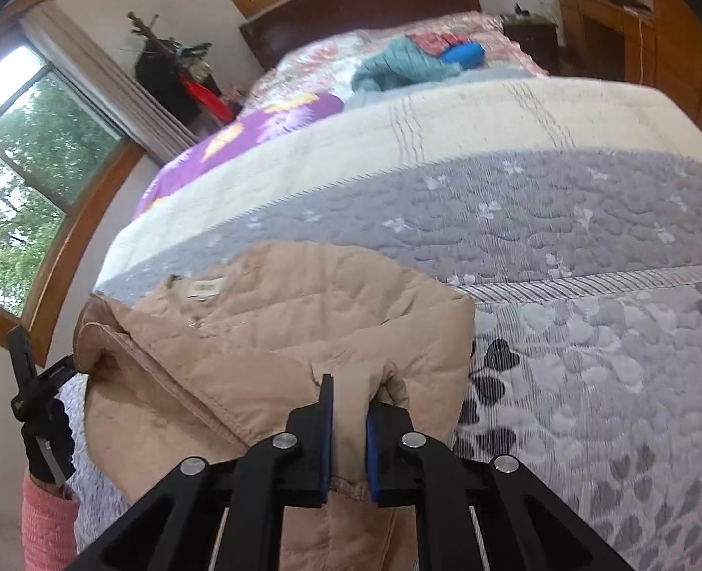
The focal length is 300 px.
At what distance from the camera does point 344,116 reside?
0.425 metres

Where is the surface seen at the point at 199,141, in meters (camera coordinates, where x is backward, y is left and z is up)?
(-1.727, 1.036, 1.013)

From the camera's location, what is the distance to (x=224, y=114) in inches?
69.89

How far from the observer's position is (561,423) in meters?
0.141

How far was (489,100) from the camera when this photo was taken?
0.313 metres

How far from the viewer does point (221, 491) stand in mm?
57

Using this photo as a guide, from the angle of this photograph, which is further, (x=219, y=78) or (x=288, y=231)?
(x=219, y=78)

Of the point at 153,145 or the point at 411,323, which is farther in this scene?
the point at 153,145

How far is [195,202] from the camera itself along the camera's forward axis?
1.686 feet

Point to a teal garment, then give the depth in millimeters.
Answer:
(397, 66), 893 millimeters

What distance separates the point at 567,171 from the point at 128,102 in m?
2.111

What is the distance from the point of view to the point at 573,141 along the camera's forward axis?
23.3 cm

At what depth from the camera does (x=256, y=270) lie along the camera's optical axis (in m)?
0.298

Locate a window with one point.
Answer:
(19, 176)

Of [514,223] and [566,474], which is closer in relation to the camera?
[566,474]

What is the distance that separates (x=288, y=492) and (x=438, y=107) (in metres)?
0.428

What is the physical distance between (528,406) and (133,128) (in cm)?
212.7

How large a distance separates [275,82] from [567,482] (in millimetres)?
2258

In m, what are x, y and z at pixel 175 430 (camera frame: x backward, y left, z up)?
(-0.193, 0.143, -0.114)
